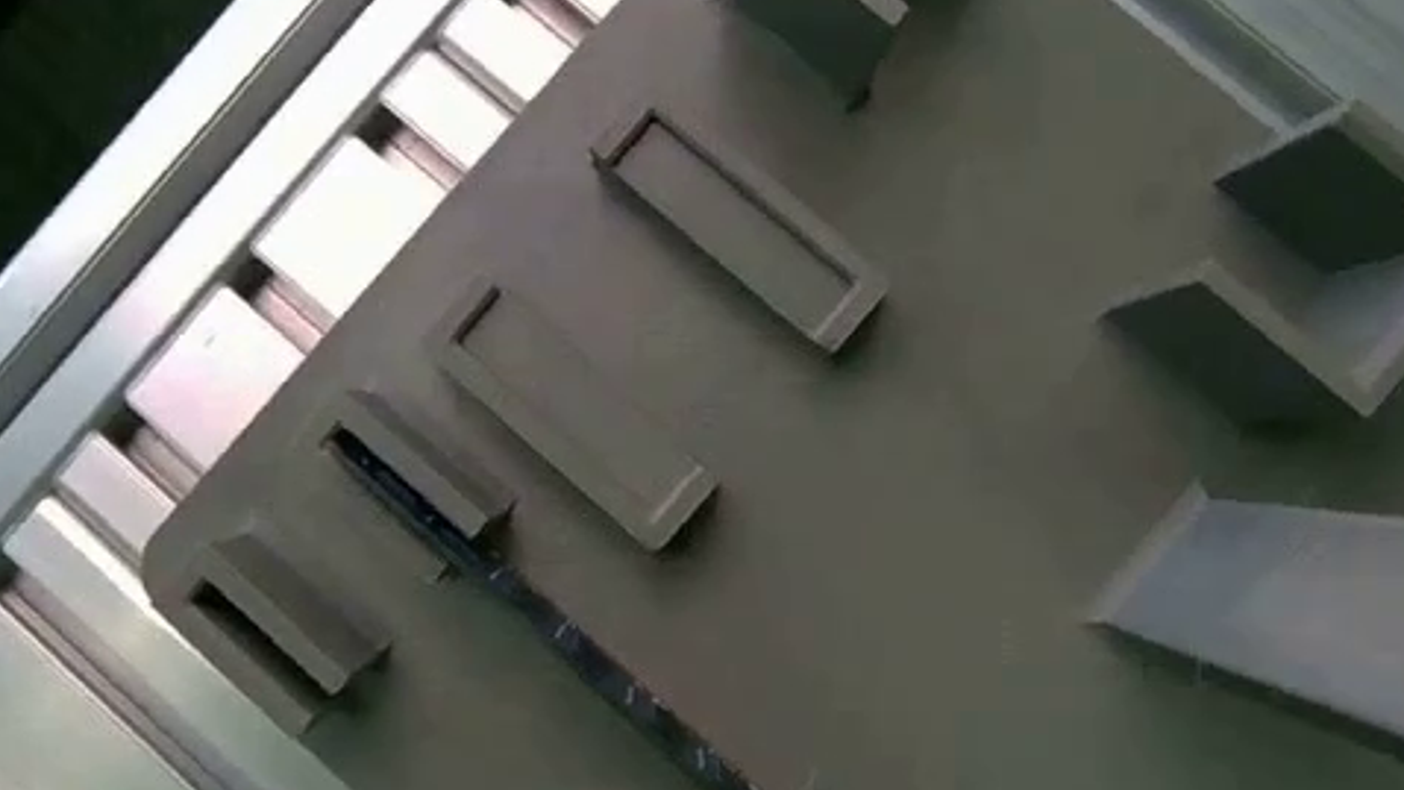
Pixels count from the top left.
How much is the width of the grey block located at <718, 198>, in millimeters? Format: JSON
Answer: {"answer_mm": 18}
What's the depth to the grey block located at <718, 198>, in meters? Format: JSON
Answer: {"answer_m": 0.212}
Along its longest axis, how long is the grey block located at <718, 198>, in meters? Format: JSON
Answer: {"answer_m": 0.054}
